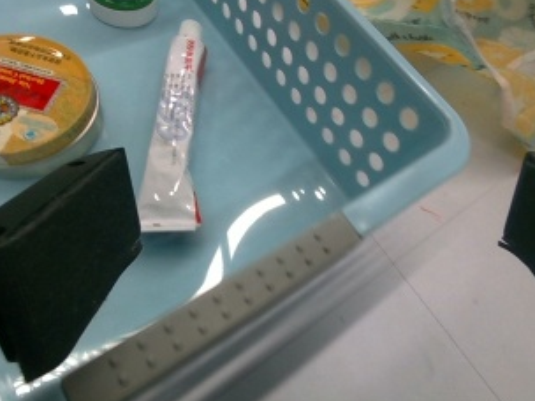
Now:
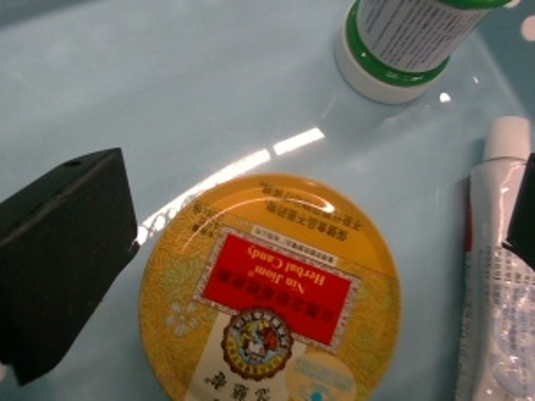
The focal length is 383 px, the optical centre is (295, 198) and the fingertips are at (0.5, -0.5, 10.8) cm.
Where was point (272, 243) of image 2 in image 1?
[11, 65]
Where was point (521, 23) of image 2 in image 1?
out of view
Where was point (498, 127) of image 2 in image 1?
[183, 24]
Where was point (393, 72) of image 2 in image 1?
out of view
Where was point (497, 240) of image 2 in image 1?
[167, 71]
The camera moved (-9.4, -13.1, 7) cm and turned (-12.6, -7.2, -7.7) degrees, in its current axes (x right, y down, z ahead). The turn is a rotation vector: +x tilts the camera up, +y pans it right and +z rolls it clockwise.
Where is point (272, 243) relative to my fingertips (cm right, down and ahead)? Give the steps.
Same point in image 1: (11, 65)
Lens distortion: small
Corrected for the turn = (11, 65) rotated by (12.6, 7.2, 7.7) degrees = (78, -60)
Shift in y = -60 − 243 = -303 px
Pixels from centre = -60 − 198 = -258 px
Depth = (focal length × move down − pixels from centre × move ahead) ÷ shift = (383 × (-13.1) − (-258) × 7) ÷ (-303) = (-5017.3 − (-1806)) ÷ (-303) = -3211.3 ÷ (-303) = 10.6 cm
Right of the camera = (x − centre x) × depth ÷ focal length = (272 − 295) × 10.6 ÷ 383 = -0.6 cm
Down from the camera = (y − centre y) × depth ÷ focal length = (243 − 198) × 10.6 ÷ 383 = 1.2 cm
From the fingertips = (right, down, depth) − fingertips = (-0.6, 1.2, 10.6) − (0.5, -0.5, 10.8) = (-1.1, 1.7, -0.2) cm
Between the fingers? maybe
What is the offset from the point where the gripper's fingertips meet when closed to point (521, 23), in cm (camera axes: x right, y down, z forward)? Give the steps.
Same point in image 1: out of view, so can't triangulate
Depth ≈ 13.8 cm
Right of the camera = (x − centre x) × depth ÷ focal length = (521 − 295) × 13.8 ÷ 383 = 8.1 cm
Down from the camera = (y − centre y) × depth ÷ focal length = (23 − 198) × 13.8 ÷ 383 = -6.3 cm
From the fingertips = (right, down, depth) − fingertips = (8.1, -6.3, 13.8) − (0.5, -0.5, 10.8) = (7.6, -5.8, 3.0) cm
Between the fingers? no
